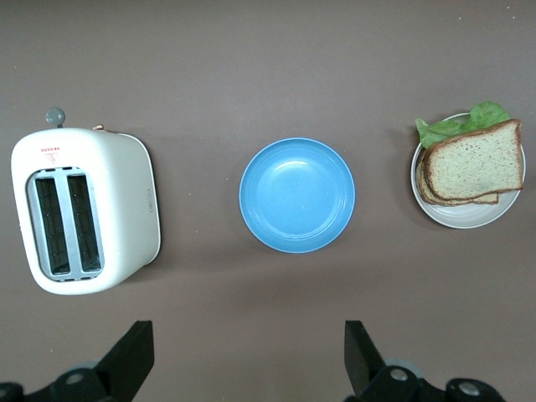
Identify whether the toaster at pixel (85, 210) is left or right of the gripper in the image.

left

Wrist camera view: which way, up or down, to aim the gripper at the toaster at pixel (85, 210)?

up

Guess how far the toaster at pixel (85, 210) is from the lens. Answer in cm. A rough figure will do. Leave out the unit.

45

